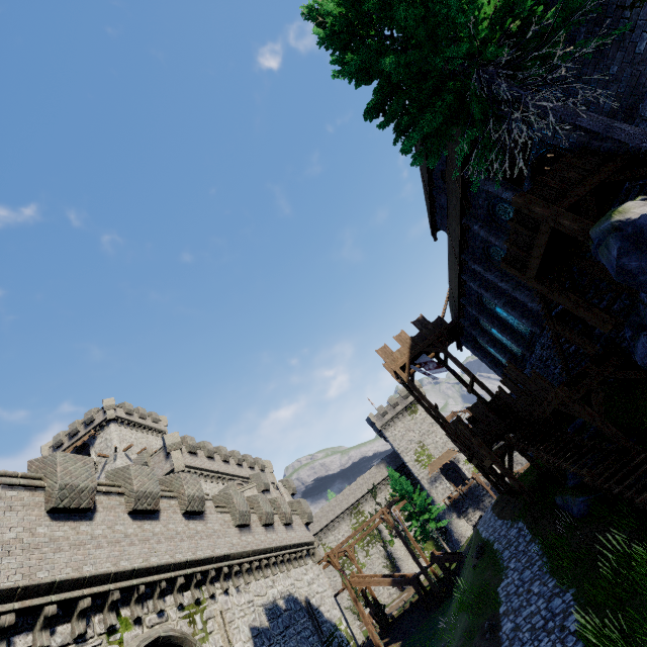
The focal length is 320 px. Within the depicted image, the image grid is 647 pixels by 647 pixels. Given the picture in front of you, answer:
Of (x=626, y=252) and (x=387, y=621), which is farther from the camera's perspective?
(x=387, y=621)

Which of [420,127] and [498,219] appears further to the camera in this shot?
[498,219]

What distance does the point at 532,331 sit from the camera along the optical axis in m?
19.3

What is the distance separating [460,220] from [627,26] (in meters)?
10.1

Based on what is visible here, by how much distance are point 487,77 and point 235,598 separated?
70.9 ft

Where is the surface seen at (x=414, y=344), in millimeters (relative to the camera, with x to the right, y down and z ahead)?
(7601, 1722, 26875)

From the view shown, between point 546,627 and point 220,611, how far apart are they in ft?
39.1

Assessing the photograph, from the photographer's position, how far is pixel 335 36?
36.8 ft

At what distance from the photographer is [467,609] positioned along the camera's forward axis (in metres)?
14.6

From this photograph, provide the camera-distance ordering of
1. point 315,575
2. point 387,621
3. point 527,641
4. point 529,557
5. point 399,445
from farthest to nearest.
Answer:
point 399,445, point 387,621, point 315,575, point 529,557, point 527,641

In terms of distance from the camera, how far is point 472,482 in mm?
49438

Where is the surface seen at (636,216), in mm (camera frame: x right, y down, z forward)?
(5410, -1844, 5594)

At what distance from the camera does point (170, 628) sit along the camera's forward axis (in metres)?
11.0

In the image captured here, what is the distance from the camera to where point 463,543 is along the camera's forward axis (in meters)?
45.6

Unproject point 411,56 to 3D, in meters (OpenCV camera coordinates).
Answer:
(2.32, -7.01, 8.48)

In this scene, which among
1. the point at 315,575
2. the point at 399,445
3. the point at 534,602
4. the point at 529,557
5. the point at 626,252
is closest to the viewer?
the point at 626,252

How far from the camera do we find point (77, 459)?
1120cm

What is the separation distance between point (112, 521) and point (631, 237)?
16.5 metres

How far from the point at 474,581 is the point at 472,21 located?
21783mm

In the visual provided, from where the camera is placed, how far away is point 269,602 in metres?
16.7

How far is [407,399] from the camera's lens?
58062 mm

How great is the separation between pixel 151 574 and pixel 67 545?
10.9 feet

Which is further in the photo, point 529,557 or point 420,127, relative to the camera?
point 529,557
